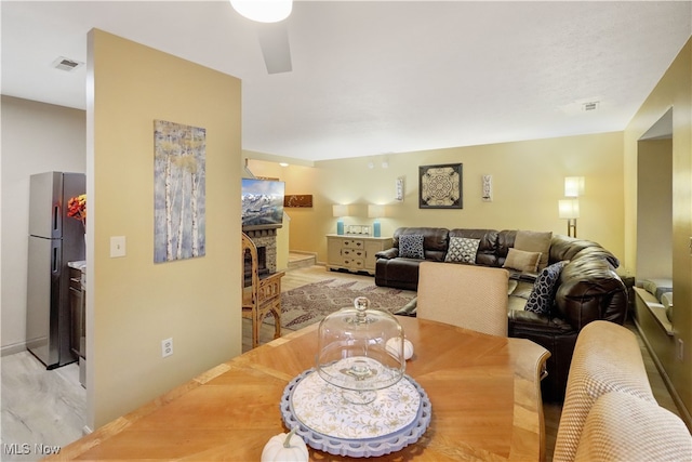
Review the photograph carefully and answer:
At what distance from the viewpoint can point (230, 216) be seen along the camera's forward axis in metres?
2.65

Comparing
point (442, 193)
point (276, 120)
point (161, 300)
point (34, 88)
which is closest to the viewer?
point (161, 300)

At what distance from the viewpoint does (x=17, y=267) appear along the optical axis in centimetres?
305

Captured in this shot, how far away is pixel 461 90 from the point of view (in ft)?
9.73

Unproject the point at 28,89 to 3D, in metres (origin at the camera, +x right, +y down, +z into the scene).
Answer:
(-2.62, -1.17, 2.78)

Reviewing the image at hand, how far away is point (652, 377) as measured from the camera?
2.66 m

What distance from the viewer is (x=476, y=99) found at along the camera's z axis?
321 centimetres

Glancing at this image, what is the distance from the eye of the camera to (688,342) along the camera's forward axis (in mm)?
2055

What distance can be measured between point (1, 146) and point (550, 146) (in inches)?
252

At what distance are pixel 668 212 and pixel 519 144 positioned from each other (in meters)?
2.29

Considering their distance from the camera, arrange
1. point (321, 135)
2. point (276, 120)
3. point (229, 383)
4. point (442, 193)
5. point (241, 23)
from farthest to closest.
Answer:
1. point (442, 193)
2. point (321, 135)
3. point (276, 120)
4. point (241, 23)
5. point (229, 383)

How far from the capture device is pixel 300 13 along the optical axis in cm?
177

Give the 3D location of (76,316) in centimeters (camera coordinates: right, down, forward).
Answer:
(-225, 71, 281)

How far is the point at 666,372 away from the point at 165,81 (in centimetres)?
414

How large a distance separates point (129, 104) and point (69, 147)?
1.89m

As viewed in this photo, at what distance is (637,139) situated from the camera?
3.53m

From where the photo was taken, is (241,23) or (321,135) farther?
(321,135)

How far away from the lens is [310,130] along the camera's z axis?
4.55 m

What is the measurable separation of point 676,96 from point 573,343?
1.86 metres

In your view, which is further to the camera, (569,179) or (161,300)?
(569,179)

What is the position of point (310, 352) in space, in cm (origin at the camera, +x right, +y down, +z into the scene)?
(-14, 49, 138)

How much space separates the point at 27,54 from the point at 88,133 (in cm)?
87

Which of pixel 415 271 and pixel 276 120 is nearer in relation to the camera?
pixel 276 120
